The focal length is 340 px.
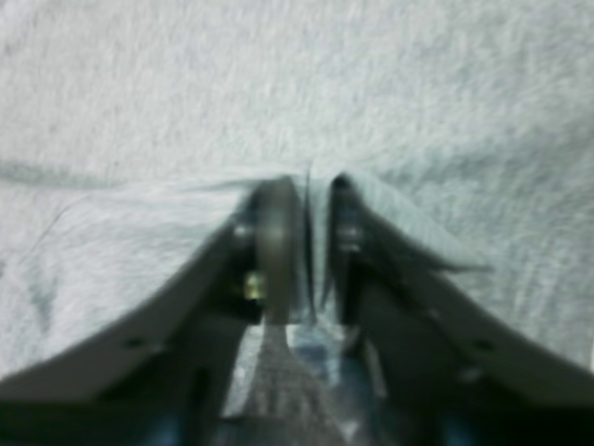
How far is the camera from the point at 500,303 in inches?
4.24

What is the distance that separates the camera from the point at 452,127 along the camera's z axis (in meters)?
0.114

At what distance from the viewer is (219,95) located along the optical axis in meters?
0.145

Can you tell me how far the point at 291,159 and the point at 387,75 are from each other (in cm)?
4.7

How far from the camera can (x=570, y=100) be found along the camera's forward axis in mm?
104

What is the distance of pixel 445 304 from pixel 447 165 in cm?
6.5

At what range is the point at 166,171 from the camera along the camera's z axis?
0.153 meters

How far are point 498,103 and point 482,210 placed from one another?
3.8 centimetres

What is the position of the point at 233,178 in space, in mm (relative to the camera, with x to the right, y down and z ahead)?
(-26, -18, 143)

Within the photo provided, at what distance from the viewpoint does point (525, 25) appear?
110 millimetres

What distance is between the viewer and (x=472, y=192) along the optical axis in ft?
0.369

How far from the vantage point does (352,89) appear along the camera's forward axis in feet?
0.415

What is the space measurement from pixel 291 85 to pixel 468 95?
6.6 cm

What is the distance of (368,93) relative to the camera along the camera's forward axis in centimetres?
12.5

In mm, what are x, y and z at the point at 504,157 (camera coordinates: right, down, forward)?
(71, -22, 109)

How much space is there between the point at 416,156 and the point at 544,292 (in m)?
0.062

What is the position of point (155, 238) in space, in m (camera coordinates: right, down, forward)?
(-0.058, 0.006, 0.147)

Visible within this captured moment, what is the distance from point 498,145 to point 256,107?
0.092 meters
